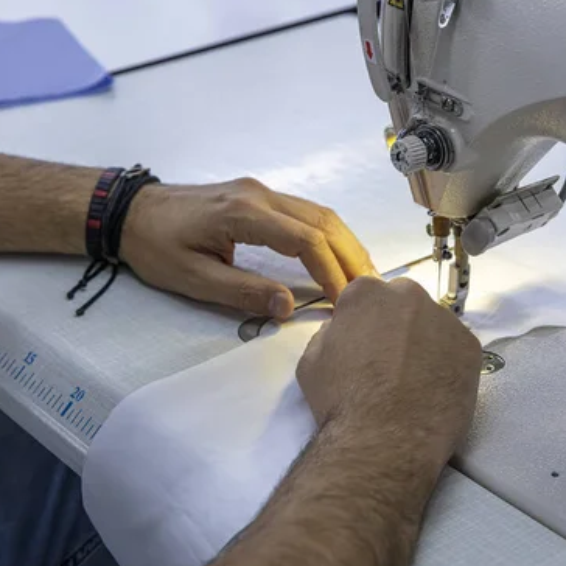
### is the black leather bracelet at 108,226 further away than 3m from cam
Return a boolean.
False

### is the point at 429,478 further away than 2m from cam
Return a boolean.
False

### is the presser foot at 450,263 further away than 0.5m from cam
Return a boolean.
True

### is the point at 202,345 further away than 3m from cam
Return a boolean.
False

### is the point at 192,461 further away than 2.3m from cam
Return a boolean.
False

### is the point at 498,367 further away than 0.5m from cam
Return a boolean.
True

